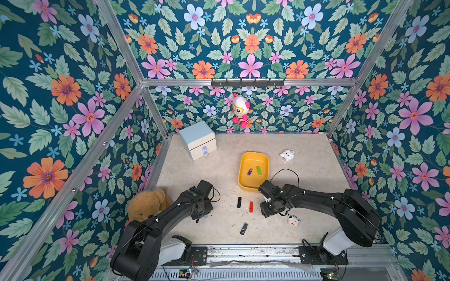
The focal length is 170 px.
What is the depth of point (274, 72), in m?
0.929
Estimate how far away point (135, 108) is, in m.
0.947
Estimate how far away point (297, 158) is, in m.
1.105
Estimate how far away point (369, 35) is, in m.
0.794
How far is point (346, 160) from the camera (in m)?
1.088
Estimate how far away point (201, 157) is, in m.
1.089
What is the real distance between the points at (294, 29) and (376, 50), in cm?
41.3
